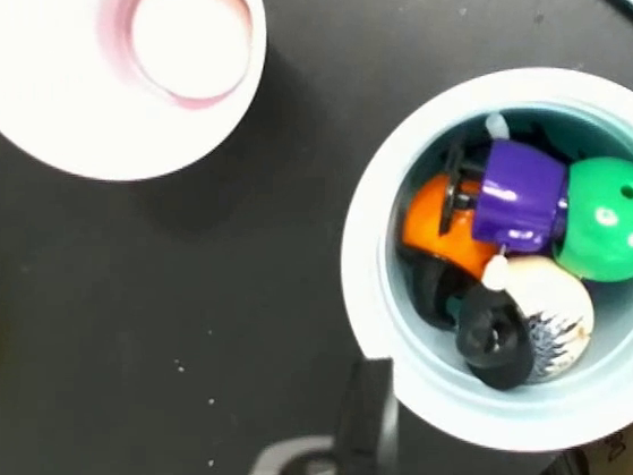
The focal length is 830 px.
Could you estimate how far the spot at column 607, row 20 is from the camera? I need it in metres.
Estimated at 0.30 metres.
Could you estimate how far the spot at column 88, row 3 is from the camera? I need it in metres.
Estimated at 0.28 metres.
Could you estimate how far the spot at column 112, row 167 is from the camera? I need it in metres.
Estimated at 0.24 metres.
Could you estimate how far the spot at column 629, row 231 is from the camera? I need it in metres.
Estimated at 0.21 metres.
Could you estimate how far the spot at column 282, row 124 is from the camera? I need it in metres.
Estimated at 0.33 metres.
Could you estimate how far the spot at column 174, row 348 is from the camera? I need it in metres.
Estimated at 0.34 metres.
